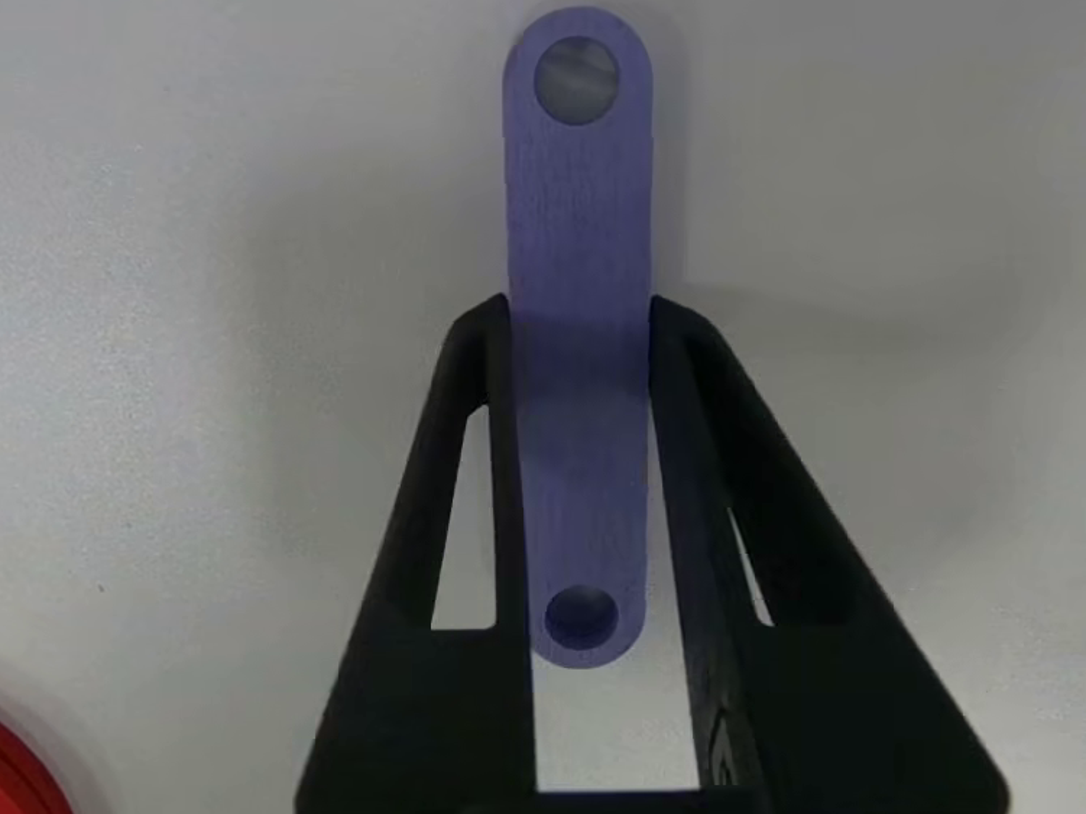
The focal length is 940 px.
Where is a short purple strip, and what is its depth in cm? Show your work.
Position in the image: (576, 220)
Edge pixels: (578, 6), (578, 667)
Apparent span = 667 - 6 = 661 px
Actual span ≈ 8.1 cm
Distance = focal length · actual span / apparent span = 940 · 8.1 / 661 = 11.5 cm
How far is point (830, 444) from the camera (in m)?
0.124
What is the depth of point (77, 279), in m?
0.121
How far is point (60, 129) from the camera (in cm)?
11.5
